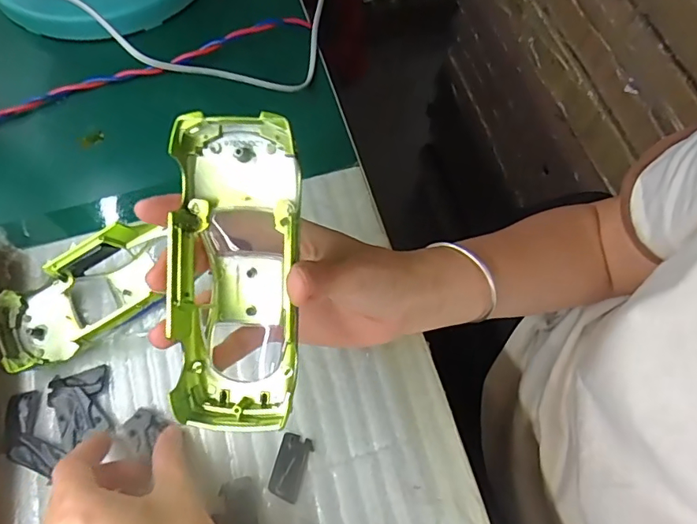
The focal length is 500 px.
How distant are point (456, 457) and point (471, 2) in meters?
0.730

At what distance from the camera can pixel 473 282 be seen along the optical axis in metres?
0.300

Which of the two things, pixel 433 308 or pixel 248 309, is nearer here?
pixel 248 309

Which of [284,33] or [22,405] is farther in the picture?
[284,33]

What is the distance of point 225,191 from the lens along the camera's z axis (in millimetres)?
226

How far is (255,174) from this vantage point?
22.4 cm

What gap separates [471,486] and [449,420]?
0.037 meters

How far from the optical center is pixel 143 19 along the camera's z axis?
0.417 meters

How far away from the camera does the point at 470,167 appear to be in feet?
3.132

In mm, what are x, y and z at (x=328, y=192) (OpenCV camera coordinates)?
(-14, -49, 360)

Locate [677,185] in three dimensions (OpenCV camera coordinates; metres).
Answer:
(0.173, -0.040, 0.264)

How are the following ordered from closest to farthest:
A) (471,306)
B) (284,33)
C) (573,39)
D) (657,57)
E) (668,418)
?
(668,418), (471,306), (284,33), (657,57), (573,39)

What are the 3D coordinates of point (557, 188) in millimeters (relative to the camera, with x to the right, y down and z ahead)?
(284, -100, 682)

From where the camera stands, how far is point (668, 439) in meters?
0.233

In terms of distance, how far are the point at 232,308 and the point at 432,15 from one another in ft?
4.914

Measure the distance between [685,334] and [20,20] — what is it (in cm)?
52.7

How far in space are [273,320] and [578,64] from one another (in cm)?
50.0

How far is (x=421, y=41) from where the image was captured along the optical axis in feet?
4.792

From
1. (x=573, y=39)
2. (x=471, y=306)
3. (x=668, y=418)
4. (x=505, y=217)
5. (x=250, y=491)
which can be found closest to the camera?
(x=668, y=418)

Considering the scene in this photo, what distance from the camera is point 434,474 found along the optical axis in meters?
0.282

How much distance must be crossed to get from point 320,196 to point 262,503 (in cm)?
19.9

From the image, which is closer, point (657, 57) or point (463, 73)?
point (657, 57)

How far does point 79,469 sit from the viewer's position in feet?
0.789
